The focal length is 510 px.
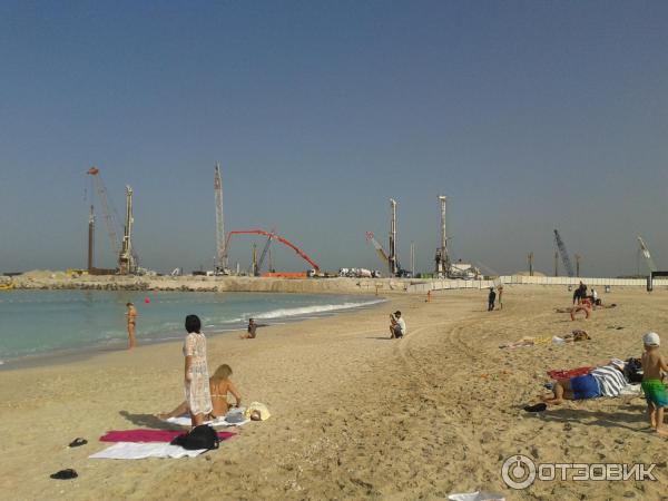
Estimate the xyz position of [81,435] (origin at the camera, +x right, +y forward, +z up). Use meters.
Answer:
(-3.50, 7.09, -2.58)

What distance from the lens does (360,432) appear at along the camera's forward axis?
21.6ft

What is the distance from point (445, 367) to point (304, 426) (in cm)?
497

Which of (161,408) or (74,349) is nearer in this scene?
(161,408)

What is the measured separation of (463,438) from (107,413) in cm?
571

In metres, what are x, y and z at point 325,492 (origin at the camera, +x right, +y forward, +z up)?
(-0.08, 4.86, -2.31)

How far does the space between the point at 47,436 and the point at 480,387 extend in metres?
6.69

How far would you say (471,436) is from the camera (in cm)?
608

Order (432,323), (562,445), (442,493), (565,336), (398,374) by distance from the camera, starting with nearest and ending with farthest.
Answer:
(442,493) → (562,445) → (398,374) → (565,336) → (432,323)

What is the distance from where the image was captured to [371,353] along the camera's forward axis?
14031 millimetres

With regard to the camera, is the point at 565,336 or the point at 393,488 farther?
the point at 565,336

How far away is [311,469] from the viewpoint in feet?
17.9

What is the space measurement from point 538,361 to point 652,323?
7609 millimetres

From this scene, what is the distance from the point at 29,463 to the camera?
606 cm

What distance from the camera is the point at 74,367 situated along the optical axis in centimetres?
1396

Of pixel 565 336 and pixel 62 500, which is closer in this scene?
pixel 62 500

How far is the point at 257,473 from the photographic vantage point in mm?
5402

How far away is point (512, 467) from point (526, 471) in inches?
6.2

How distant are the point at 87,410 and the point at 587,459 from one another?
299 inches

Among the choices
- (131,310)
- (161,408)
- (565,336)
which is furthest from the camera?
(131,310)

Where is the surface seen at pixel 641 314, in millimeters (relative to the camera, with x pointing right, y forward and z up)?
(11562, 19172, -2404)

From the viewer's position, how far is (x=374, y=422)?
6.99m

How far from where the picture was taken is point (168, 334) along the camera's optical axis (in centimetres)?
2364
